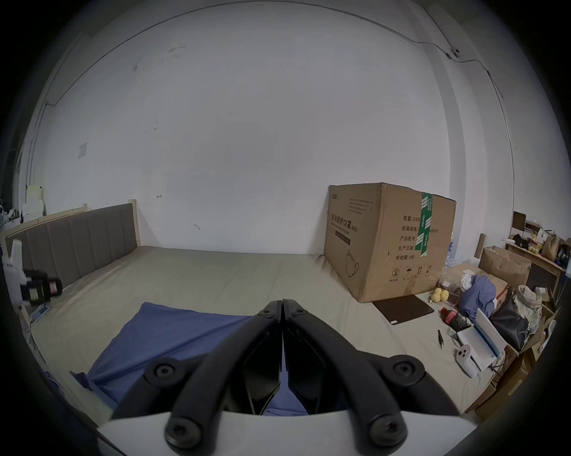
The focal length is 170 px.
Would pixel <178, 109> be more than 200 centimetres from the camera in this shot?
no
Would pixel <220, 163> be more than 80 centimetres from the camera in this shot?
yes
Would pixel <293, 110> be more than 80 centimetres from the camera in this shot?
yes
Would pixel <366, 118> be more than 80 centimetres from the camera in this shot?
yes
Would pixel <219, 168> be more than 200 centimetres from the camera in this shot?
no
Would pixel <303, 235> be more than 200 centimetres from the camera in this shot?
no
